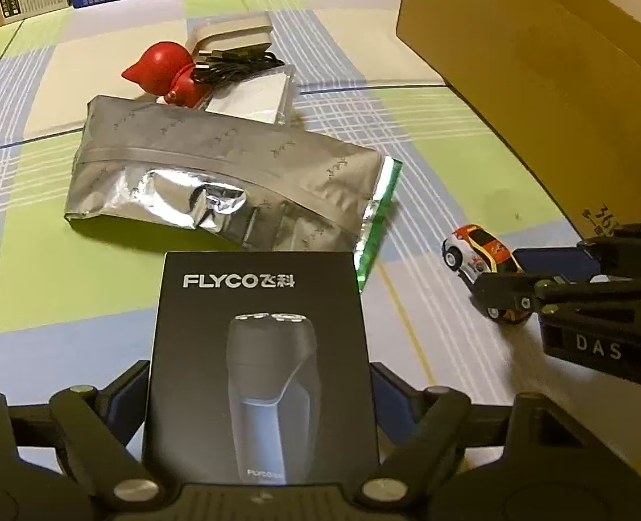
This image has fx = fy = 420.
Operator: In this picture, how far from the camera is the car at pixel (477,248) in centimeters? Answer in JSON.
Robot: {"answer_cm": 21.5}
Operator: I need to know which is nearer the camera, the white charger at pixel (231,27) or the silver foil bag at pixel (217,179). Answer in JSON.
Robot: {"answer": "silver foil bag"}
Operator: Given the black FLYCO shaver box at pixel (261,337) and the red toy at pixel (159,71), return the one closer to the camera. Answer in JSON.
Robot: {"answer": "black FLYCO shaver box"}
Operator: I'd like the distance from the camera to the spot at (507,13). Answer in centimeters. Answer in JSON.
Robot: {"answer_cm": 26.0}
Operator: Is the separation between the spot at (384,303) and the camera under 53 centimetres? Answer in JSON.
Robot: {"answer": true}
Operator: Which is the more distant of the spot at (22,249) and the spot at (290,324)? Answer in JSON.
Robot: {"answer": "spot at (22,249)"}
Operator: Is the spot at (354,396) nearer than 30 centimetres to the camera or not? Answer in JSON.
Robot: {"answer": true}
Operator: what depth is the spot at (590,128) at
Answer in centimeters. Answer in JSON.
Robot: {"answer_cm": 23.1}
